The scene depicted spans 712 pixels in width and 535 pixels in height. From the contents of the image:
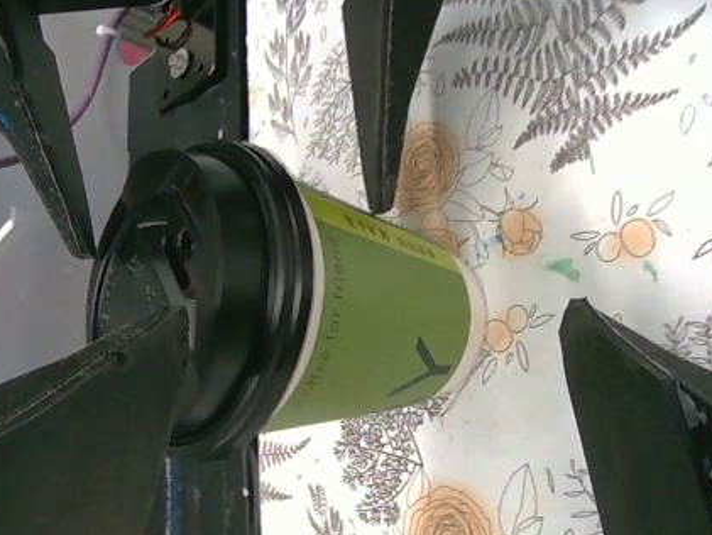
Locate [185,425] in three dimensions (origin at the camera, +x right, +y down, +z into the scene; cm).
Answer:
(-4.3, 3.9, 17.0)

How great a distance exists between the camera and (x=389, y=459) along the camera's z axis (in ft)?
0.886

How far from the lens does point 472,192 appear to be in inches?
10.25

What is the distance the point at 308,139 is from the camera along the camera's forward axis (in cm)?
33.5

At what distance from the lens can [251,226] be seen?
0.163m

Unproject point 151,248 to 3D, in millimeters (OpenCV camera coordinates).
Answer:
(-56, -5, 184)

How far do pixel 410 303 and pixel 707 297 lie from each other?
90 millimetres

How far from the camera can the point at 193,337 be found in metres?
0.162

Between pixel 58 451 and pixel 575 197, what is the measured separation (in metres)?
0.187

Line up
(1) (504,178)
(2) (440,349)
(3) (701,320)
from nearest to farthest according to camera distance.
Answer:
(3) (701,320) < (2) (440,349) < (1) (504,178)

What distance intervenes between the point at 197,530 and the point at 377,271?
0.228 m

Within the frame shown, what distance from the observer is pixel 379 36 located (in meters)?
0.180

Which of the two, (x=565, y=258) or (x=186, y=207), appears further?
(x=565, y=258)

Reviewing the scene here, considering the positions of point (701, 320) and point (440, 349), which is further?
point (440, 349)

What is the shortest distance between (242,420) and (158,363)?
4.2 cm

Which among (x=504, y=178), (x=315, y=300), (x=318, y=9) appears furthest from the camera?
(x=318, y=9)

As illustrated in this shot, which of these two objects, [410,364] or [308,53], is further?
[308,53]

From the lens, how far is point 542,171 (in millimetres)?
240

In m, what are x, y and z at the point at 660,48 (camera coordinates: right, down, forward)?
(0.102, -0.074, 0.215)

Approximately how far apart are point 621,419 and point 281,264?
0.084 meters

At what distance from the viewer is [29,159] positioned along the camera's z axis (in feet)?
0.570

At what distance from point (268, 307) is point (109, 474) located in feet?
0.195

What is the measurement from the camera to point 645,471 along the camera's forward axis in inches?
4.09
